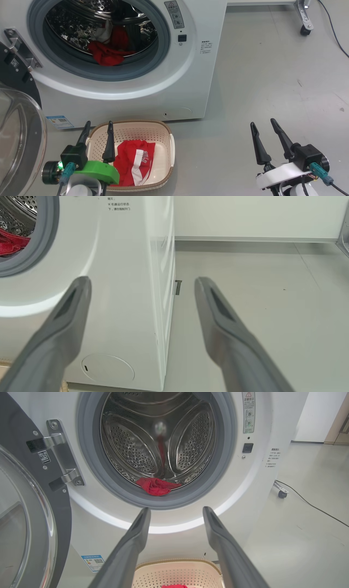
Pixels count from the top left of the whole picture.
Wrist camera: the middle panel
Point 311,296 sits 0.85 meters from the camera.
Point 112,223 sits 0.33 meters from the camera.
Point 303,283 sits 0.90 meters from the camera.
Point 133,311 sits 0.40 meters from the camera.
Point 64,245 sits 0.36 meters from the camera.
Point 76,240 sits 0.36 meters from the camera.
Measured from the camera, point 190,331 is 0.75 meters away.
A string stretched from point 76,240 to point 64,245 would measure 0.02 meters.
